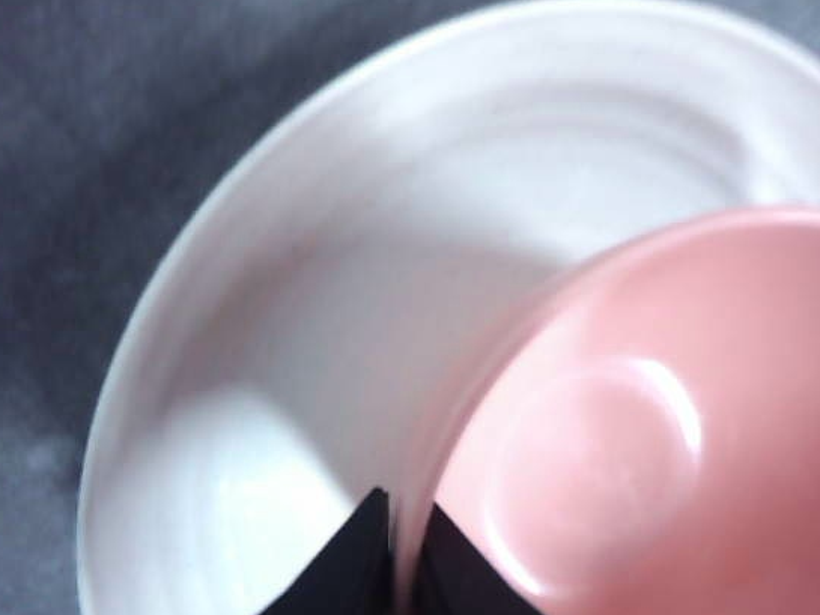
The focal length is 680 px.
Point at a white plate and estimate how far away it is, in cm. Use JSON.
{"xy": [530, 133], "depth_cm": 14.7}
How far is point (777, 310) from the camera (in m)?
0.133
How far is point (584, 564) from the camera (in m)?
0.160
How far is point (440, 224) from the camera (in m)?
0.148
